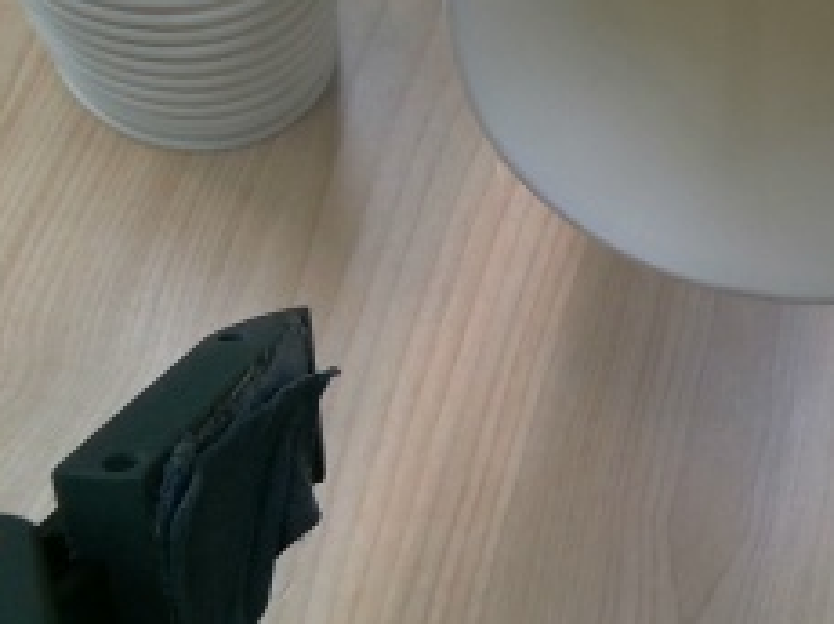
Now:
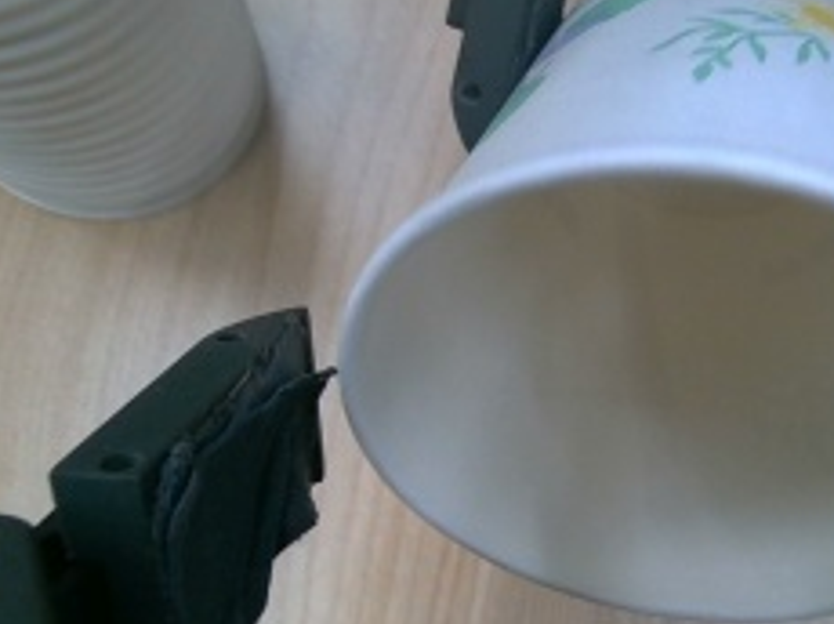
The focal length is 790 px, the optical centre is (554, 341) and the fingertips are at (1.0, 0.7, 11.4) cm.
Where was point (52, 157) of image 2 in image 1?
[137, 63]
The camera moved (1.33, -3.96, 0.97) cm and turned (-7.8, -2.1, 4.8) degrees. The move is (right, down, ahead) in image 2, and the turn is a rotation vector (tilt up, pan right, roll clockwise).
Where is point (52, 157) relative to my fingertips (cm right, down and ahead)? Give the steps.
In image 1: (137, 63)
Lens distortion: small
With the camera's turn undone = (137, 63) rotated by (7.8, 2.1, -4.8) degrees = (124, -21)
Shift in y = -21 − 157 = -178 px
Pixels from centre = -21 − 341 = -362 px
Depth = (focal length × move down − pixels from centre × move ahead) / shift = (790 × (-3.96) − (-362) × 0.97) / (-178) = (-3128.4 − (-351.14)) / (-178) = -2777.26 / (-178) = 15.6 cm
Right of the camera = (x − centre x) × depth / focal length = (52 − 554) × 15.6 / 790 = -9.9 cm
Down from the camera = (y − centre y) × depth / focal length = (157 − 341) × 15.6 / 790 = -3.6 cm
From the fingertips = (right, down, depth) − fingertips = (-9.9, -3.6, 15.6) − (1.0, 0.7, 11.4) = (-10.9, -4.3, 4.2) cm
Is that point where the fingertips would close? no
